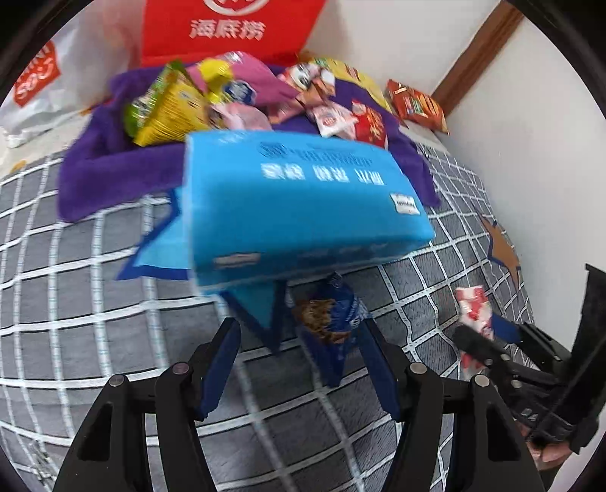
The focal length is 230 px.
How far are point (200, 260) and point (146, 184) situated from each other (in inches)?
3.94

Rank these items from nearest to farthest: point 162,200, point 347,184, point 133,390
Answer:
point 133,390 < point 347,184 < point 162,200

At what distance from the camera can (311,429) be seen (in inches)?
4.47

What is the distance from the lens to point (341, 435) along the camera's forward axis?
11.4 cm

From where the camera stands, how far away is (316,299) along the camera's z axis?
14.9cm

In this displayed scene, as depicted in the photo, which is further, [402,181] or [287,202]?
[402,181]

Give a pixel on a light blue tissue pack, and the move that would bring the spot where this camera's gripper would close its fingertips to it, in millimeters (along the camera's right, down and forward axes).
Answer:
(295, 204), offset (-1, -62, -23)

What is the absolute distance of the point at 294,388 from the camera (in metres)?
0.125

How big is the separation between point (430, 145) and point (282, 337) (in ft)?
1.556

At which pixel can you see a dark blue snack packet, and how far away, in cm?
(330,322), 13.6 cm

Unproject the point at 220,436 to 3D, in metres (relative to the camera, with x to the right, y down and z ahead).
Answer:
(-0.044, 0.096, 0.098)

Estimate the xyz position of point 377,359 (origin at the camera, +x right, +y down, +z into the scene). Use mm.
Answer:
(32, 39, 85)

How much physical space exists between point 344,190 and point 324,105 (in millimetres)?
168

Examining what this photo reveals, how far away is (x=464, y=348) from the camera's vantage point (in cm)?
13.4

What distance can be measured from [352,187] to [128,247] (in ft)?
0.482

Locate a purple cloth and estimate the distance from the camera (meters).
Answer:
(114,167), 0.108 meters

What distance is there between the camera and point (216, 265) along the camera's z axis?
92 millimetres

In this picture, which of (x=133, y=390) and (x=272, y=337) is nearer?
(x=133, y=390)

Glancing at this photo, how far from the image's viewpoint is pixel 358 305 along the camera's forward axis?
0.144 metres

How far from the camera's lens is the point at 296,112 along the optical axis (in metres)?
0.221
